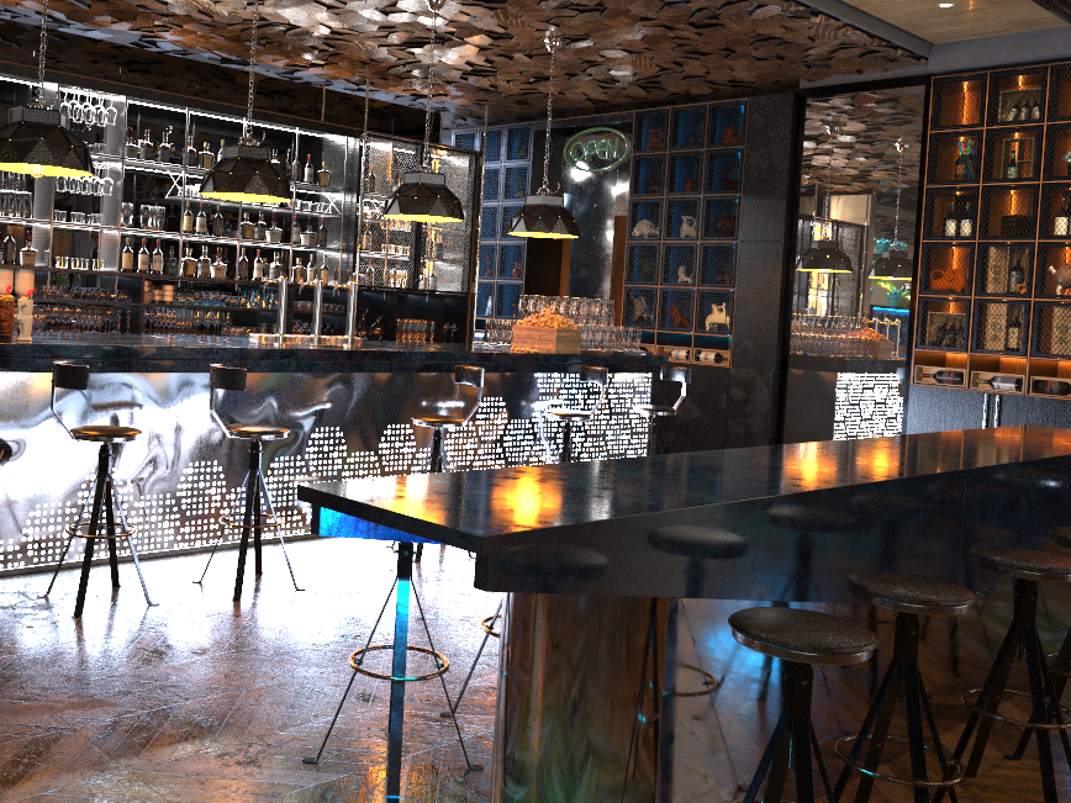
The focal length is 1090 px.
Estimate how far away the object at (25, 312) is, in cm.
559.1
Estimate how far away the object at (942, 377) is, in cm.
864.5
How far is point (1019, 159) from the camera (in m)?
8.321
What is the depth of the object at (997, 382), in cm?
832.7
